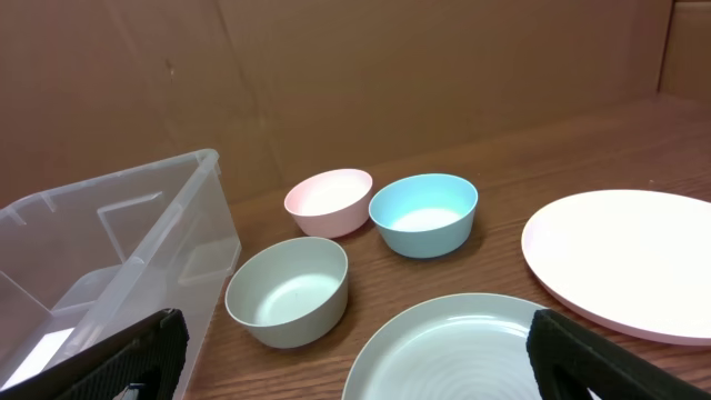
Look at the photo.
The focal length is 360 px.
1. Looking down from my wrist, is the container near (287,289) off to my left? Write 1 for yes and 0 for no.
1
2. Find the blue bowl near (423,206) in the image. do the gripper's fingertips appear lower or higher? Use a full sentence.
The gripper's fingertips are lower in the image.
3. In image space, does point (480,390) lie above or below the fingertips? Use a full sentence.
Point (480,390) appears below the fingertips in the camera image.
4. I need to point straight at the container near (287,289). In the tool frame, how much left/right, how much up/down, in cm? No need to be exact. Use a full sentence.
Aligning the claw with the container near (287,289) in the gripper frame takes 7 cm left and 18 cm down.
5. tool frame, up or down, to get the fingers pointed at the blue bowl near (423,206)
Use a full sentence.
For pointing at the blue bowl near (423,206), the required vertical shift in the gripper's frame is down.
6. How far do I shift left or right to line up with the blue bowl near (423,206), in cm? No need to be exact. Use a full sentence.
The side offset from the fingertips to the blue bowl near (423,206) works out to 9 cm right.
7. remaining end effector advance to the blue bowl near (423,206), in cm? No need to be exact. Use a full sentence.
The forward distance from the fingertips along the gripper's axis to the blue bowl near (423,206) is 34 cm.
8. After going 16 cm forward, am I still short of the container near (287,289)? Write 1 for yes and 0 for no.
1
